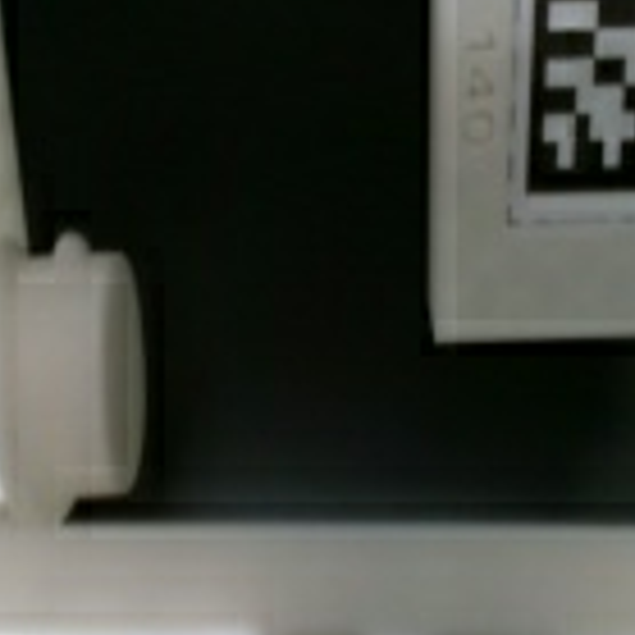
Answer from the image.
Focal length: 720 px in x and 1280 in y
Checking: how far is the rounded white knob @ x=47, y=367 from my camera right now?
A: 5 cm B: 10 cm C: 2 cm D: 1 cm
B
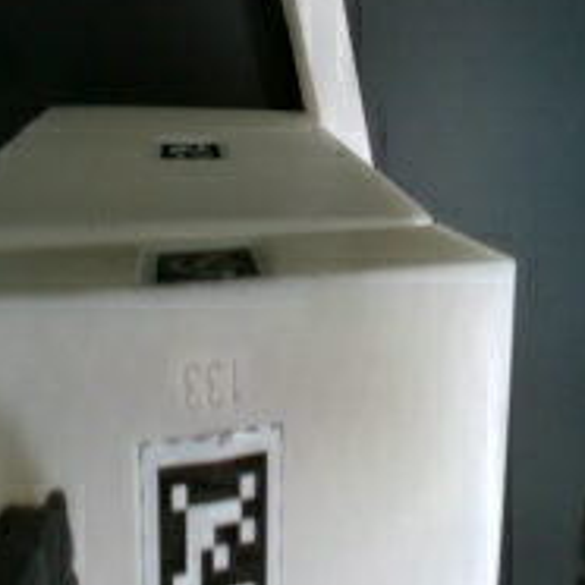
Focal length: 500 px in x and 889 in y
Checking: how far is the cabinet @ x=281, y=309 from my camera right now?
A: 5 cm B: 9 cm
B
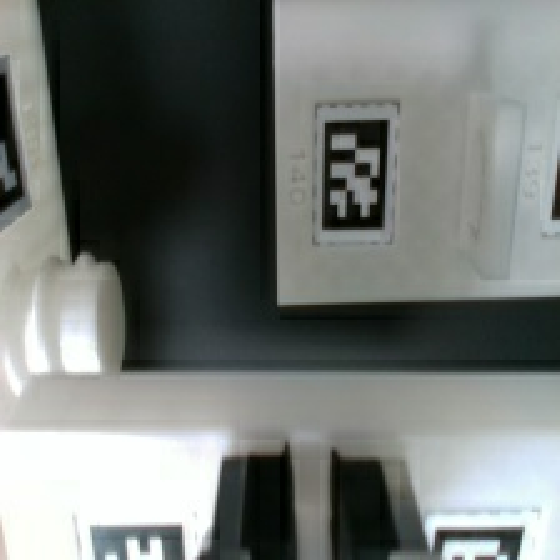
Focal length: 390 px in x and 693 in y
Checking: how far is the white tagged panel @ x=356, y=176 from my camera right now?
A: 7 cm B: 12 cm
B
